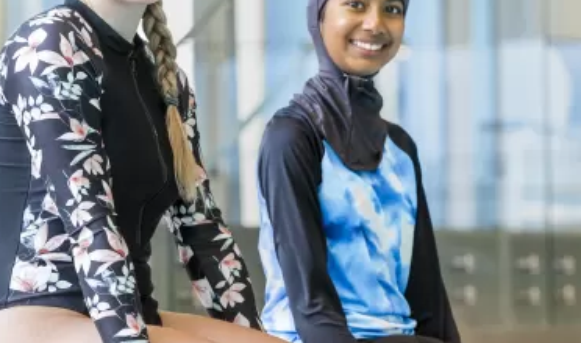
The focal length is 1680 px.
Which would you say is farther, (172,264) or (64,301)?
(172,264)

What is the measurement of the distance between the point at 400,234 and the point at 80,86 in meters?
0.96

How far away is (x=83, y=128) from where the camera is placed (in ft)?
11.0

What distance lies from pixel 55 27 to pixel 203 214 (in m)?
0.58

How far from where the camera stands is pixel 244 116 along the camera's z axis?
7.46 metres

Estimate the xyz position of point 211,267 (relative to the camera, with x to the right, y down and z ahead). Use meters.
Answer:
(-0.18, 0.22, 3.77)

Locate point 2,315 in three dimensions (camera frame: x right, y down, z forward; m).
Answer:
(-0.58, 0.29, 3.45)

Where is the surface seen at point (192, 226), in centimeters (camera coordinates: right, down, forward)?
(-22, 12, 377)

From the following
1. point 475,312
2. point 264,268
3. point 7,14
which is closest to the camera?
point 264,268

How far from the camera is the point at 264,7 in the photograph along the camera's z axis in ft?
25.1

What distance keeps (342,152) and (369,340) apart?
1.47 feet

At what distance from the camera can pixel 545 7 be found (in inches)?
377

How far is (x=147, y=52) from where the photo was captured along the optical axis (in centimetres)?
371

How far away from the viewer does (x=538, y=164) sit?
938cm

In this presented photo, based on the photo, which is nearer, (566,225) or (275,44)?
(275,44)

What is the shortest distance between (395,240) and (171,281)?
337 centimetres

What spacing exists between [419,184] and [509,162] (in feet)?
16.8

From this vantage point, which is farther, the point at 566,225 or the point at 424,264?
the point at 566,225

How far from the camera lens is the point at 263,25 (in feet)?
25.0

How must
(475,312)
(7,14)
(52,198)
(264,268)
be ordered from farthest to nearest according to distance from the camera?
1. (475,312)
2. (7,14)
3. (264,268)
4. (52,198)

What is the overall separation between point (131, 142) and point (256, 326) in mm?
556

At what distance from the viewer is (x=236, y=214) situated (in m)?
7.43

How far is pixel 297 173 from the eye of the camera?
3.86 metres
